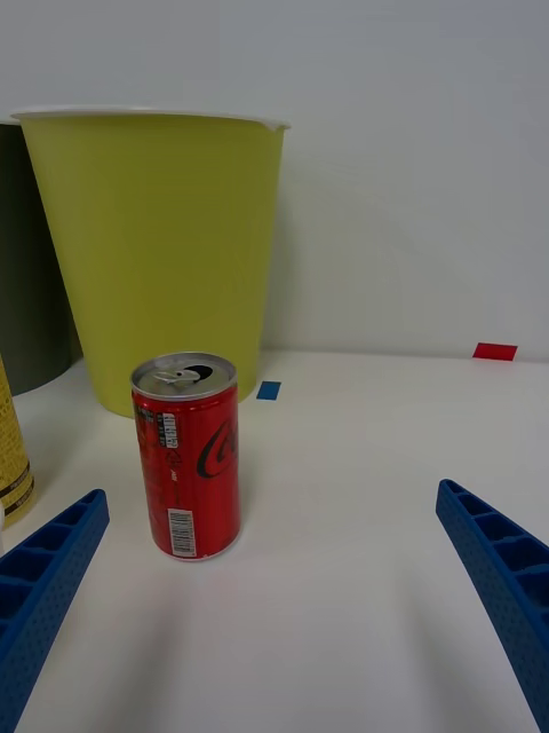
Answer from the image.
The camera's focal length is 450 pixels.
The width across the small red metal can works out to 0.049 m.
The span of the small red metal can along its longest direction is 0.110 m.
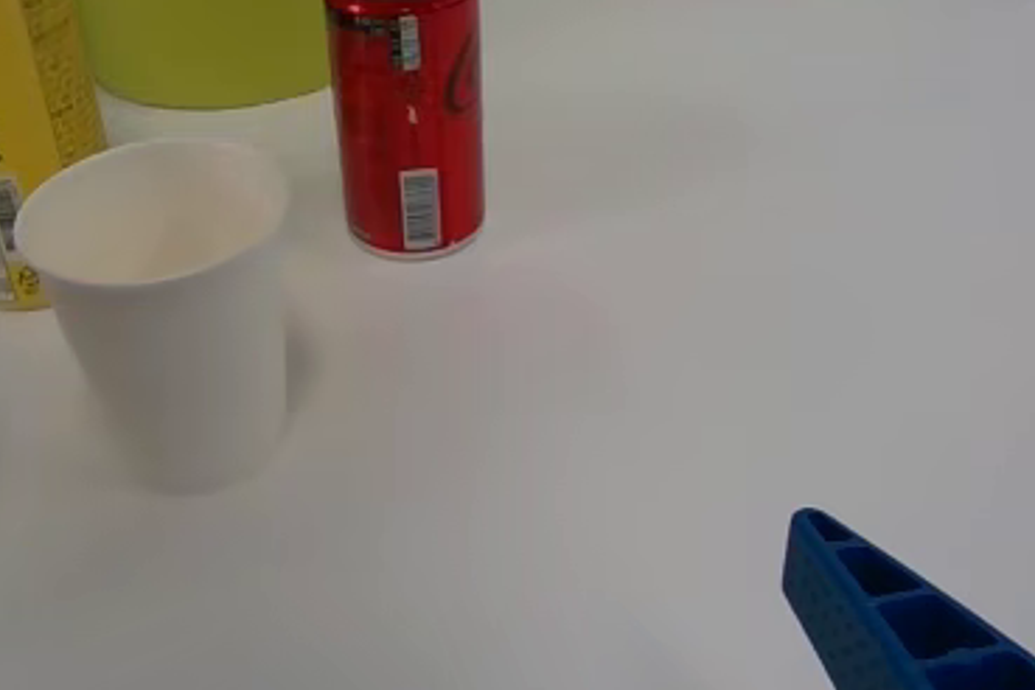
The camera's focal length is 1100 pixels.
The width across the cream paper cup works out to 0.061 m.
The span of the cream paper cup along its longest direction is 0.097 m.
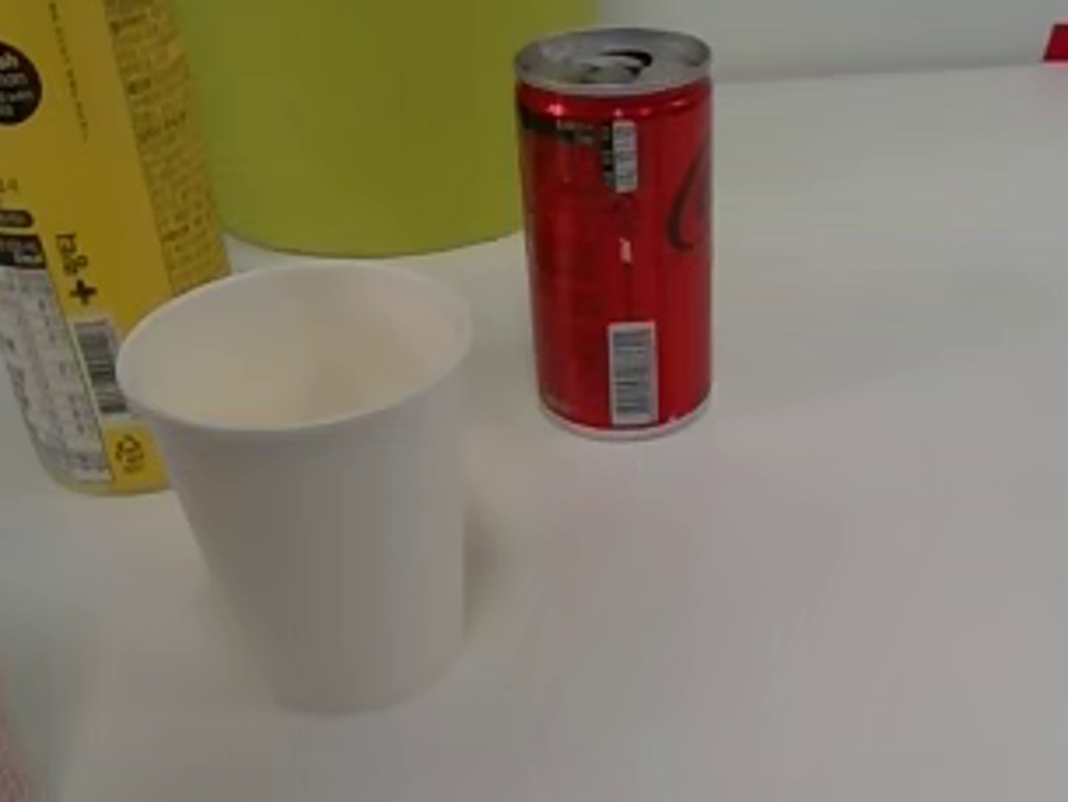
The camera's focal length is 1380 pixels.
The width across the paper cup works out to 0.062 m.
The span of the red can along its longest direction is 0.111 m.
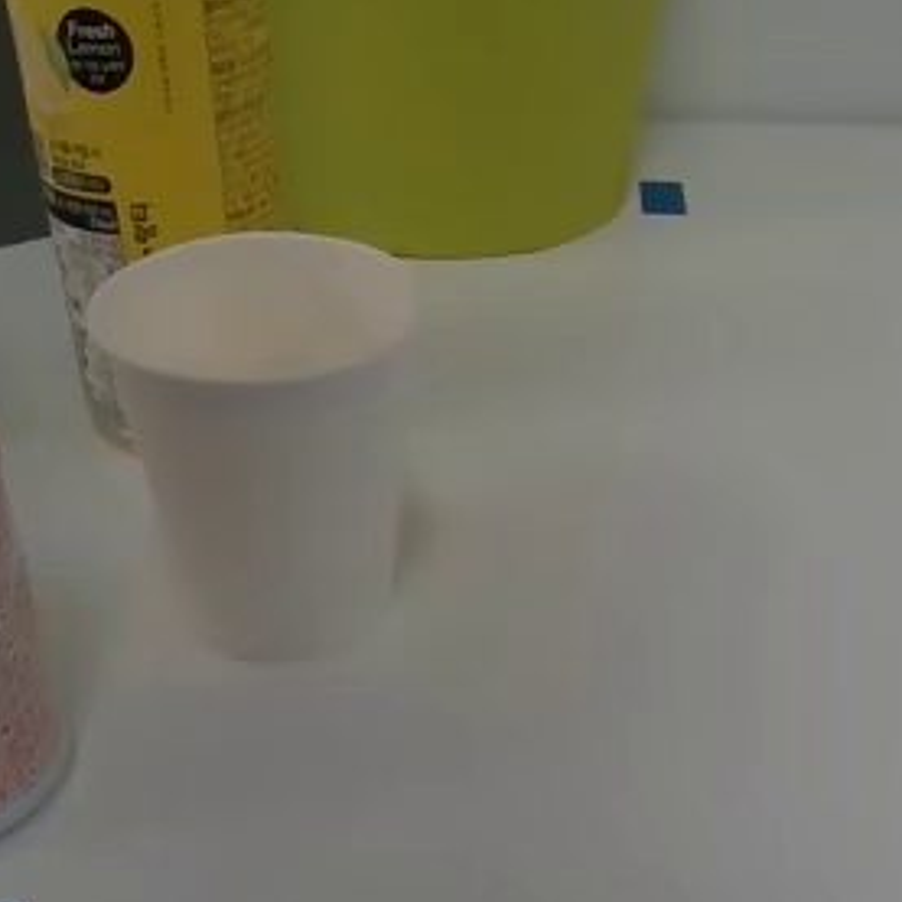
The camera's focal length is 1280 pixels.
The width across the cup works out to 0.058 m.
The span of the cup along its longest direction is 0.099 m.
